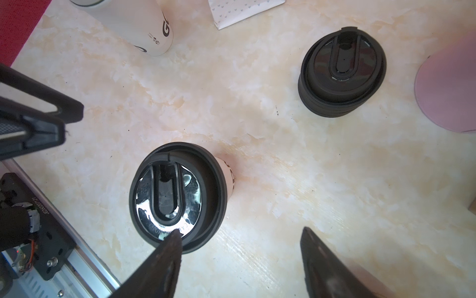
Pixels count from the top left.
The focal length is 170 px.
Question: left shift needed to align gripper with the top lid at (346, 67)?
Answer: Nope

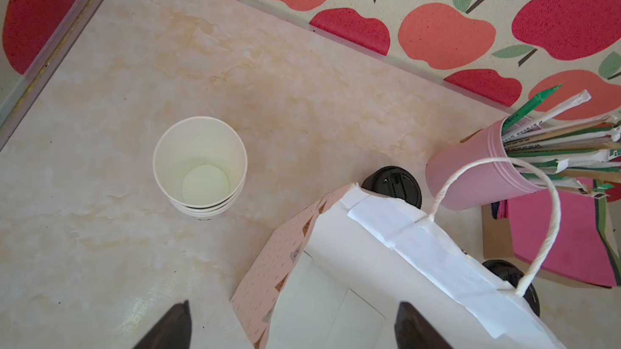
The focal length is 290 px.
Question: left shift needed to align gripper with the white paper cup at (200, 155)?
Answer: Yep

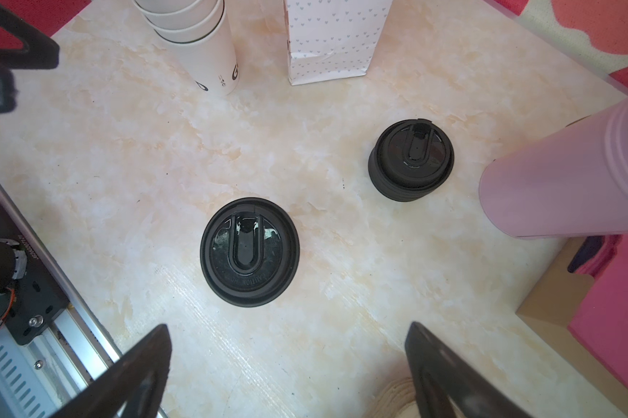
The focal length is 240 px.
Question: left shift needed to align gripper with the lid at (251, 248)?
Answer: Yep

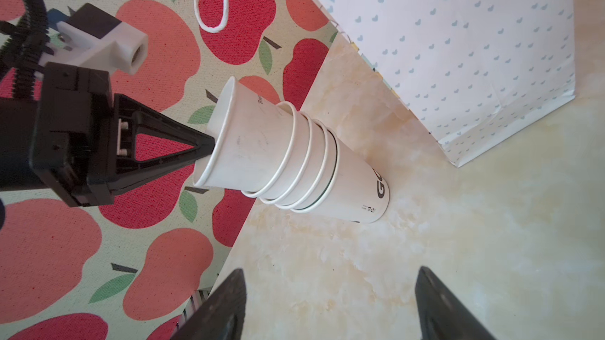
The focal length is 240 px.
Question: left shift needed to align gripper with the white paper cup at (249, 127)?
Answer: Yep

